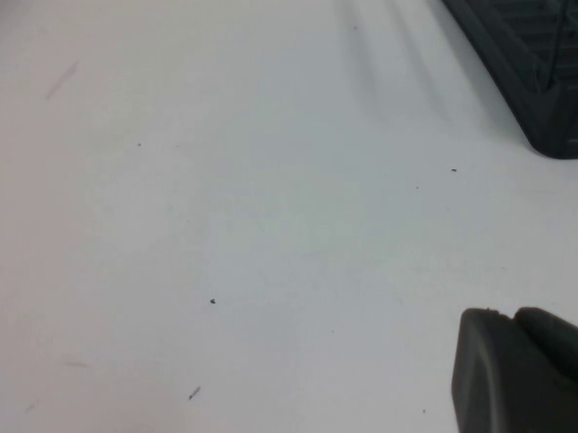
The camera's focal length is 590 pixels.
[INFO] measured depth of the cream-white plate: Not visible.
[INFO] distance from camera to point (18, 146): 36.9 cm.
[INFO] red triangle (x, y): Not in view.
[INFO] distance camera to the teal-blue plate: Can't see any teal-blue plate.
[INFO] extra depth of point (426, 14) over point (448, 431): 26.6 cm.
[INFO] measured distance point (24, 146) to the rack at (544, 103): 29.9 cm.
